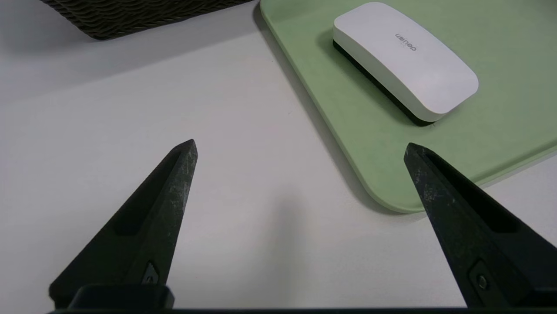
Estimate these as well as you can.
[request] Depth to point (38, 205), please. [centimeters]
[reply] 20.5
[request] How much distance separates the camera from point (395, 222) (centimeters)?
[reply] 20.1
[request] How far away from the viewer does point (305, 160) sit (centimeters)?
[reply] 22.3
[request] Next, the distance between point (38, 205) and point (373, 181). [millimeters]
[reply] 250
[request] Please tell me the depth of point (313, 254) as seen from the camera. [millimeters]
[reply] 191
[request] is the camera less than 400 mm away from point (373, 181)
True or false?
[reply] true
